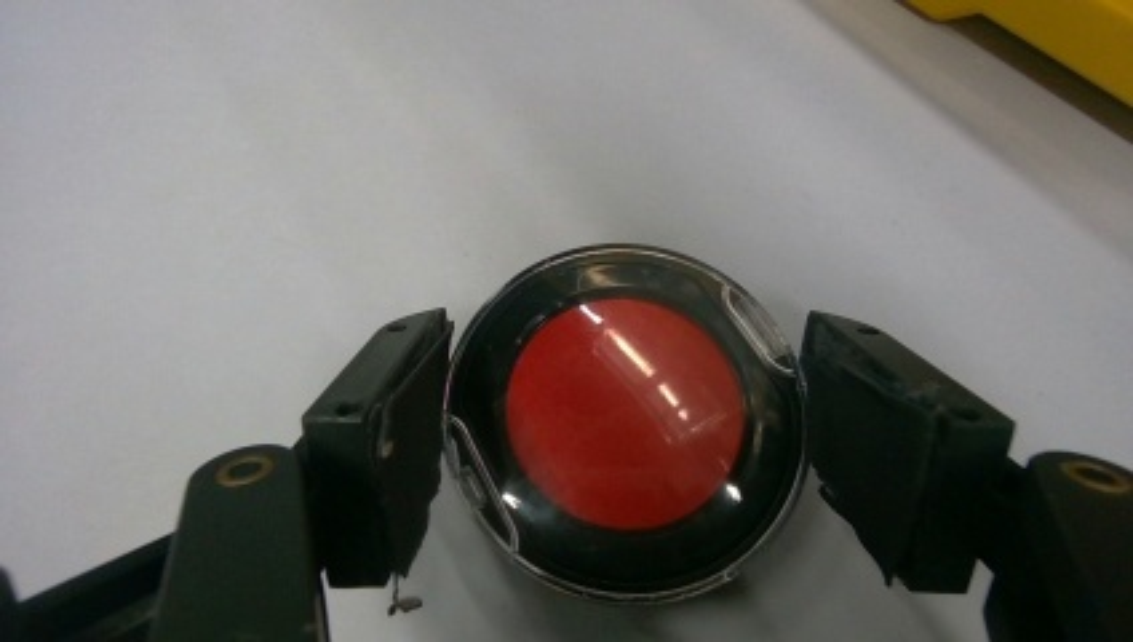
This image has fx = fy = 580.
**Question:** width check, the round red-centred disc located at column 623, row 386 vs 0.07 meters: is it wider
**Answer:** nope

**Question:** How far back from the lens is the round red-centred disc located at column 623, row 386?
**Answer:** 8.3 centimeters

